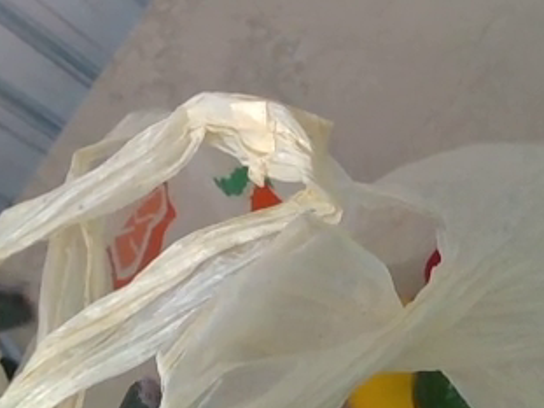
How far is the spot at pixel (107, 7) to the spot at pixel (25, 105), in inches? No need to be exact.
6

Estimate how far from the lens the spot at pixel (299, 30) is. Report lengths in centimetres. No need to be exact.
58

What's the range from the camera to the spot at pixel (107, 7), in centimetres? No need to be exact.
77

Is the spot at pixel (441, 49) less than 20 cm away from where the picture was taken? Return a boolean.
False

